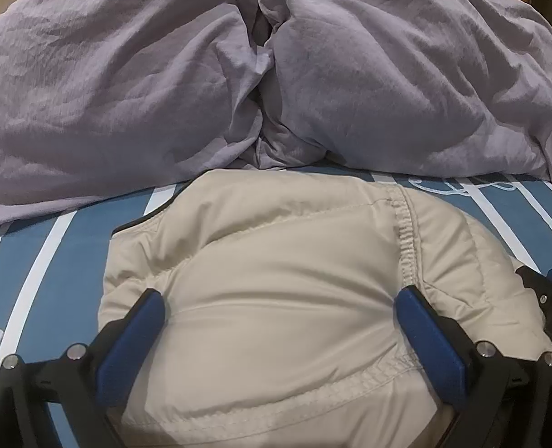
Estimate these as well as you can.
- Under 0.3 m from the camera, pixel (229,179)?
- yes
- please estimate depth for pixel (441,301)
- approx. 10.2 cm
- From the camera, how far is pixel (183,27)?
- approx. 23.7 cm
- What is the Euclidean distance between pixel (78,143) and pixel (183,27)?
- approx. 17.0 cm
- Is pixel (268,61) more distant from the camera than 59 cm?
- no
